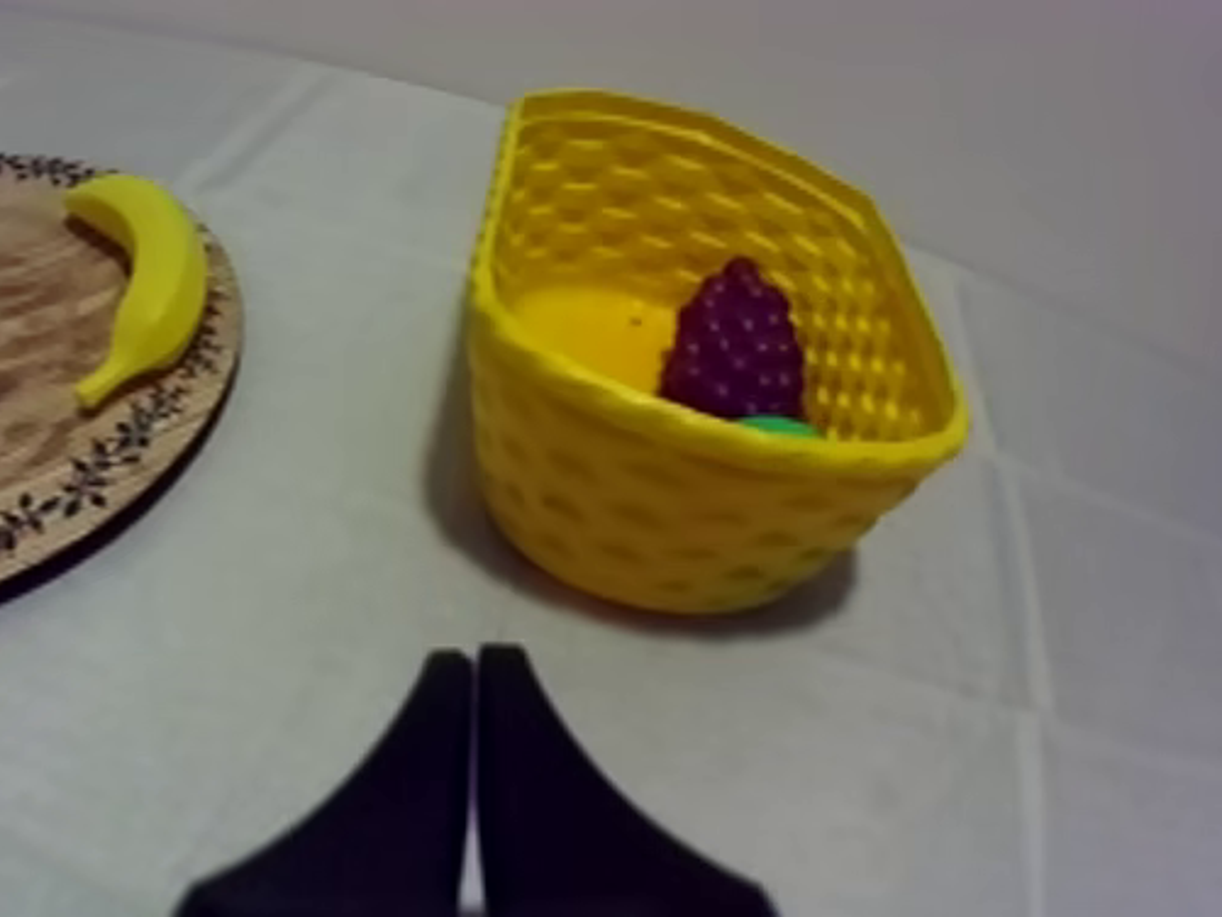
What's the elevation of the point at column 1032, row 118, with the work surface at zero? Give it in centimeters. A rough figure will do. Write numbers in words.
twelve centimetres
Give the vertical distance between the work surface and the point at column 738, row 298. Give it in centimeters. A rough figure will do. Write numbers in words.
four centimetres
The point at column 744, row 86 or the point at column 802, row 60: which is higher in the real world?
the point at column 802, row 60
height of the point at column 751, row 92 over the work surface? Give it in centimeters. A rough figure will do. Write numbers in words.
six centimetres
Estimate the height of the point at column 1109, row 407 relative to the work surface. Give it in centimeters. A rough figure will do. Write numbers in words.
zero centimetres
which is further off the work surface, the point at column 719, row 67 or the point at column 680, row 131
the point at column 680, row 131
